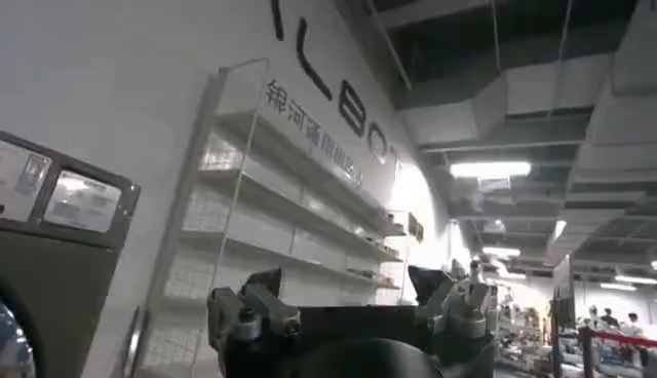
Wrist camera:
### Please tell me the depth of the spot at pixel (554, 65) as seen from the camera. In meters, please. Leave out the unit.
4.31

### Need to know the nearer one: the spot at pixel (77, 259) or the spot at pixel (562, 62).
spot at pixel (77, 259)

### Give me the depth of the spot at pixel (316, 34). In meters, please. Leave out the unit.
3.03

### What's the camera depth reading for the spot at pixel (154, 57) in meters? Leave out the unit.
1.63

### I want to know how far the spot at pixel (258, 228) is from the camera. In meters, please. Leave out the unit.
2.23

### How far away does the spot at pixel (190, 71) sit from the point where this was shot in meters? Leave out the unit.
1.82

